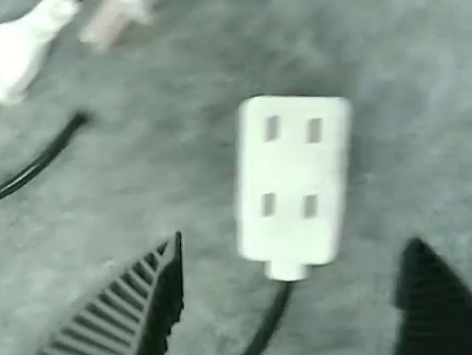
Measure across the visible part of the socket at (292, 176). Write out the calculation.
Actual size ≈ 5.5 cm
Opposite edges: (287, 281), (296, 96)
Apparent size = sqrt((296 - 287)^2 + (281 - 96)^2) = 185 px
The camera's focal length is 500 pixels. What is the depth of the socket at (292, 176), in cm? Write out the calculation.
Distance = focal length * actual size / apparent size = 500 * 5.5 / 185 = 14.9 cm
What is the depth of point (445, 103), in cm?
14.7
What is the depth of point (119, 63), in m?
0.147
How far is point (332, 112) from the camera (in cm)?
14.1
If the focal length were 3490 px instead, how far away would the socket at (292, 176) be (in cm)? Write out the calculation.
Distance = focal length * actual size / apparent size = 3490 * 5.5 / 185 = 103.8 cm
